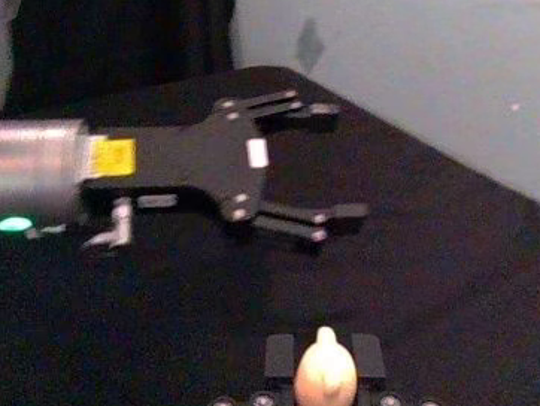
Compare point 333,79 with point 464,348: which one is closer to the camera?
The closer one is point 464,348.
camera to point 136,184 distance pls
It's 30.7 cm away.
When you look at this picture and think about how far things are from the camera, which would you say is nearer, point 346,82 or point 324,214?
Point 324,214 is closer to the camera.
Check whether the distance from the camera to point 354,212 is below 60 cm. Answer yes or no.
yes
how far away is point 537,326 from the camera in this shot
About 38.6 cm.
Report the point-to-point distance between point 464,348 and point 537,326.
About 5.6 cm apart.
